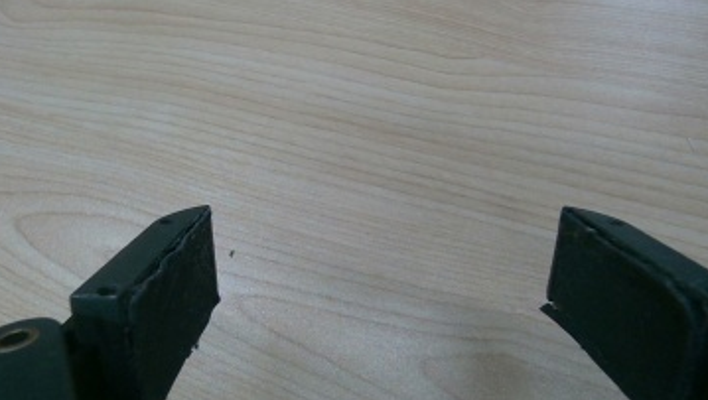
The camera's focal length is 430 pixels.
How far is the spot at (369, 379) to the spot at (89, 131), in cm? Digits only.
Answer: 14.2
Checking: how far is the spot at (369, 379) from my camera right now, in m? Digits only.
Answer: 0.115
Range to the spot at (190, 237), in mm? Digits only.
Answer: 82
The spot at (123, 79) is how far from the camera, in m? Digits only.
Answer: 0.182
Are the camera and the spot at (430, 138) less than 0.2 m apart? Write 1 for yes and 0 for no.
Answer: 1
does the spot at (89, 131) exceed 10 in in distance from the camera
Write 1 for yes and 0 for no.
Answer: 0
